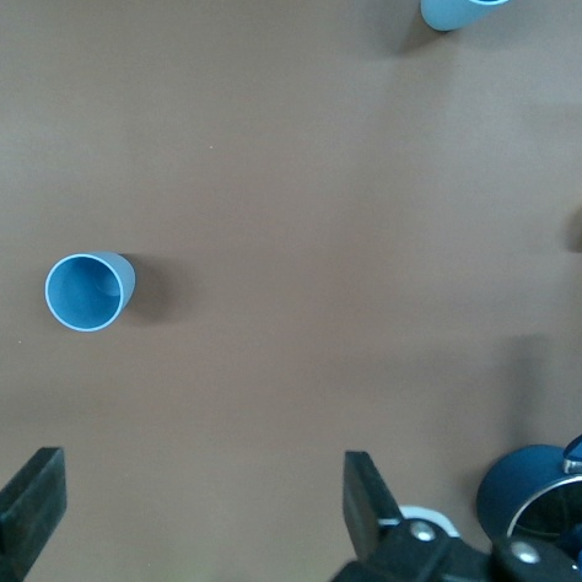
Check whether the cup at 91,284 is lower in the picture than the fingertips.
No.

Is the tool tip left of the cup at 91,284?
No.

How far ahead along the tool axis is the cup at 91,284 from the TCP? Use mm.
407 millimetres.

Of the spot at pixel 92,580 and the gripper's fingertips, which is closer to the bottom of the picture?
The spot at pixel 92,580.

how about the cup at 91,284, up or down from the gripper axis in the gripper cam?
Up.

